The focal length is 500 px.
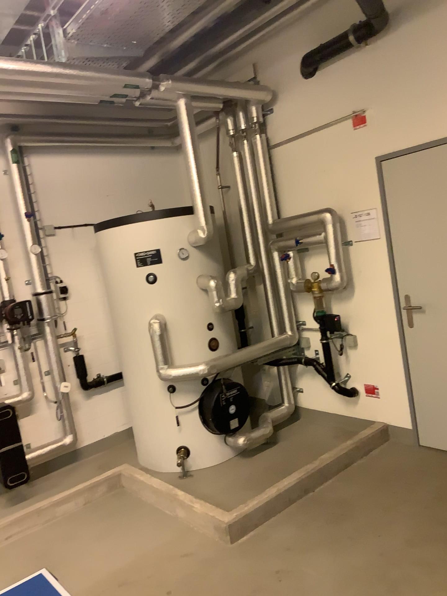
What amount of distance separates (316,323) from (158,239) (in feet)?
4.65

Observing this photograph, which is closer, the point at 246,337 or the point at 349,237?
the point at 349,237

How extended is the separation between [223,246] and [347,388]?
1656 millimetres

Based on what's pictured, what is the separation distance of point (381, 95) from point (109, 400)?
131 inches

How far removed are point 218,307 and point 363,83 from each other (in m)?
1.86

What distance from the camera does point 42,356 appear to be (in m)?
4.03

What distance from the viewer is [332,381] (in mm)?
4047

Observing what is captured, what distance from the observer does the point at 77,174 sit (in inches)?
174

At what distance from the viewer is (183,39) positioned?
327 cm

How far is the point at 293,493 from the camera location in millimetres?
3076

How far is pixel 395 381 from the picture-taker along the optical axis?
3.58m

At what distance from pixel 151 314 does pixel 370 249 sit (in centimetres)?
164

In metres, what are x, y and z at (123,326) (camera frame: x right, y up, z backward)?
(-0.76, -0.26, -3.78)

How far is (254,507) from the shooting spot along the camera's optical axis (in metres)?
2.84

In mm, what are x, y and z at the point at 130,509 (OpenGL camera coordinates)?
(-604, -1434, -3258)

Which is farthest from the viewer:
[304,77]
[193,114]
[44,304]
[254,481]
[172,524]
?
[193,114]

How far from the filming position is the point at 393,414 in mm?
3674

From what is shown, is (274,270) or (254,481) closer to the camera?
(254,481)

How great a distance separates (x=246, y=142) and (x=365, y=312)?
66.1 inches

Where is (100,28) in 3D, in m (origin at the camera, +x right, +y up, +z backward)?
(-0.65, 1.40, -2.63)

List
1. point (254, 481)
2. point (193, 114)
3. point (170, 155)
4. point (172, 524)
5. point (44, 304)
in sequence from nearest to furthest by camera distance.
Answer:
point (172, 524) → point (254, 481) → point (44, 304) → point (193, 114) → point (170, 155)

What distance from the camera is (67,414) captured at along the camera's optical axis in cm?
426

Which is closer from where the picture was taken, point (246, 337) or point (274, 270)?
point (274, 270)
